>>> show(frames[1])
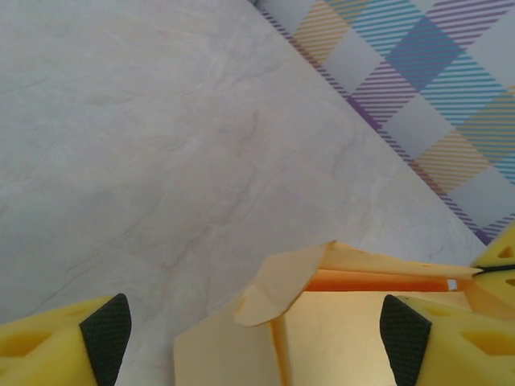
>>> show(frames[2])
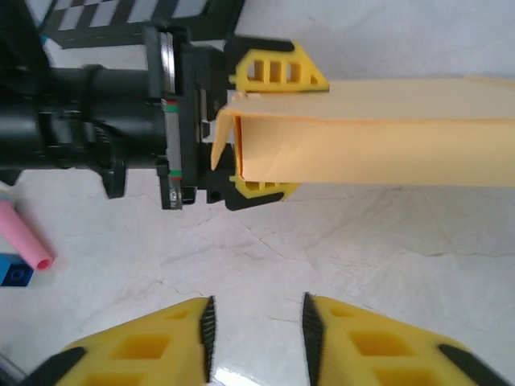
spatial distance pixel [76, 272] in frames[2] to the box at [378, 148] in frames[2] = 374 millimeters.
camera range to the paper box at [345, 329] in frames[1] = 128 millimeters.
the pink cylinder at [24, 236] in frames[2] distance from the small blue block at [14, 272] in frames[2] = 46 millimeters.
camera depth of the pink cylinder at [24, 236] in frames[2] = 406 millimeters.
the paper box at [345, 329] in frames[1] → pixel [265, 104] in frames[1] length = 340 millimeters.
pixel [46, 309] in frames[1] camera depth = 176 millimeters.
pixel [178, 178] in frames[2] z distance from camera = 170 millimeters.
